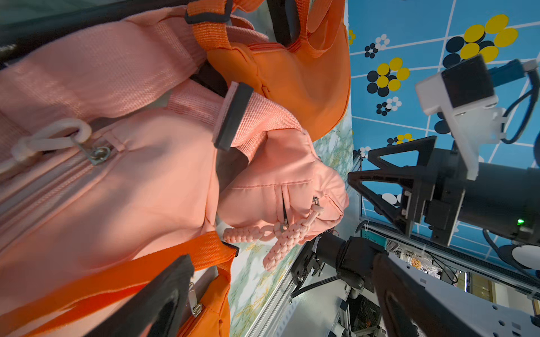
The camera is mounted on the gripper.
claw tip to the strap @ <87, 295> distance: 11.6 cm
